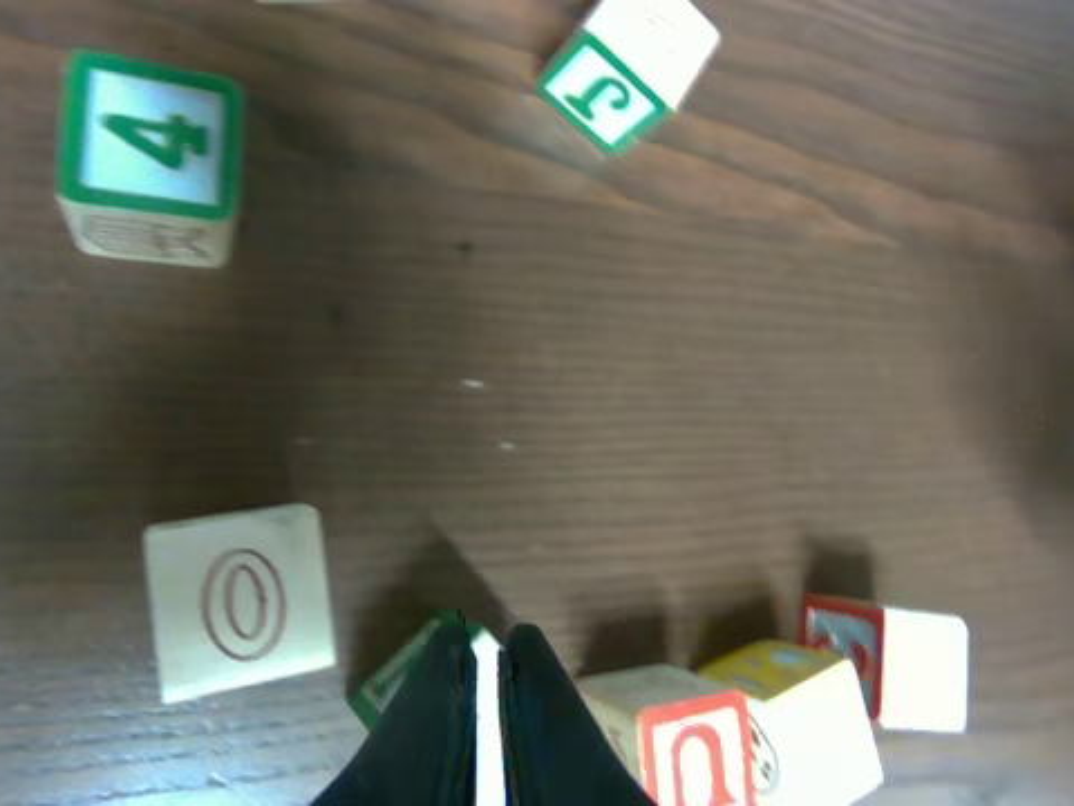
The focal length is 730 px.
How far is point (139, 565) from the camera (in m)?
0.150
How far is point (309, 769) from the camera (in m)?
0.158
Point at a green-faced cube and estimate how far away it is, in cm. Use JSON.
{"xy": [153, 115], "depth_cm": 13.3}
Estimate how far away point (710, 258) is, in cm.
22.0
